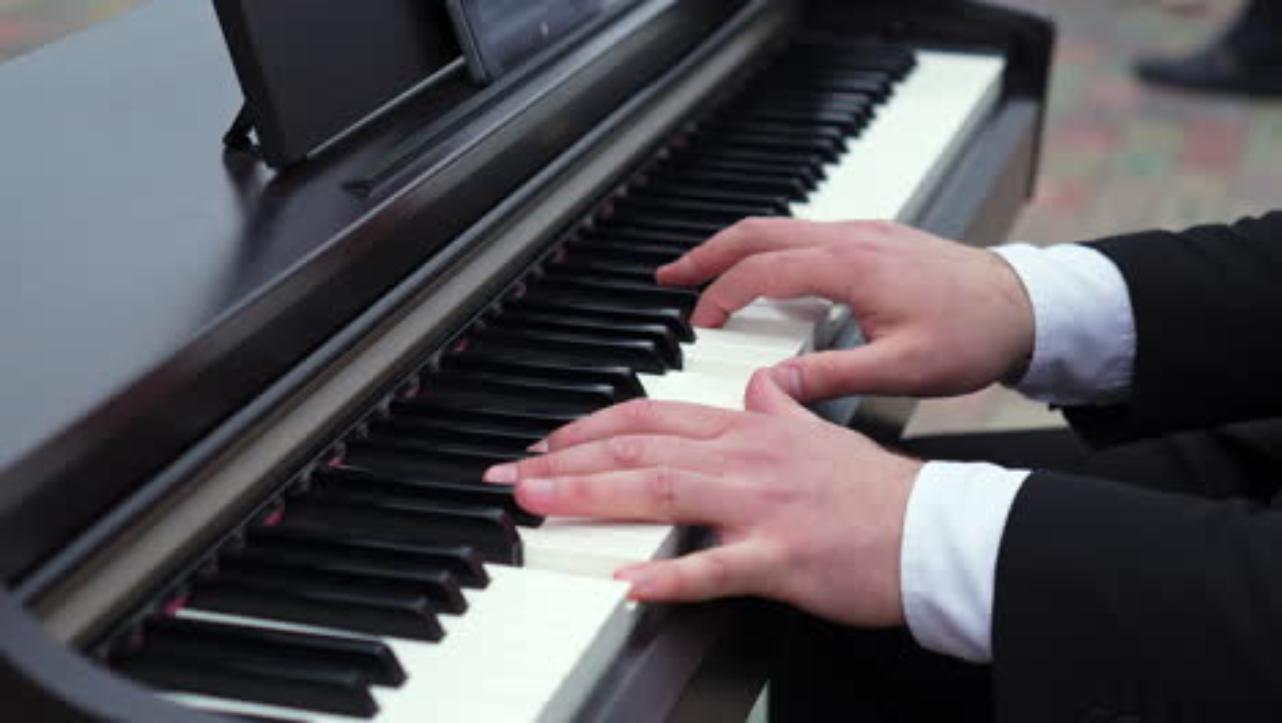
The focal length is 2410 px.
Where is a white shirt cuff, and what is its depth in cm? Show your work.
Location: (954, 554)
Opposite edges: (943, 653), (965, 464)
Size in pixels = sqrt((965 - 943)^2 + (653 - 464)^2) = 190 px
Real size: about 7.4 cm
Depth = focal length * real size / size in pixels = 2410 * 7.4 / 190 = 93.9 cm
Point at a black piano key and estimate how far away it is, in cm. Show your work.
Location: (275, 647)
Opposite edges: (146, 631), (404, 669)
Size in pixels = sqrt((404 - 146)^2 + (669 - 631)^2) = 261 px
Real size: about 9.1 cm
Depth = focal length * real size / size in pixels = 2410 * 9.1 / 261 = 84.0 cm
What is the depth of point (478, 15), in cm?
113.5
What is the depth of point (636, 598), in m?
0.89
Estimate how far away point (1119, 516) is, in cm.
93.2
